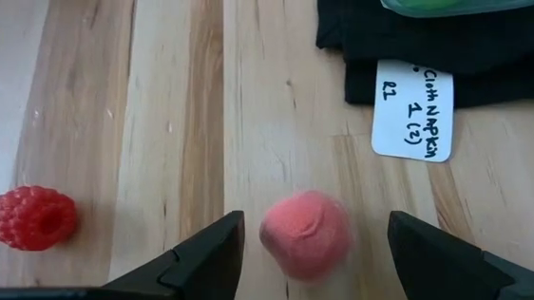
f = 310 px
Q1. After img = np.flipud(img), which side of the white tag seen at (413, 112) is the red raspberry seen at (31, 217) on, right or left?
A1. left

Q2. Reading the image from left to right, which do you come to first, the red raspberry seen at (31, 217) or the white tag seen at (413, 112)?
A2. the red raspberry

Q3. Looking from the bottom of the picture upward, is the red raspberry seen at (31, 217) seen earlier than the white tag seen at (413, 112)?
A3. yes

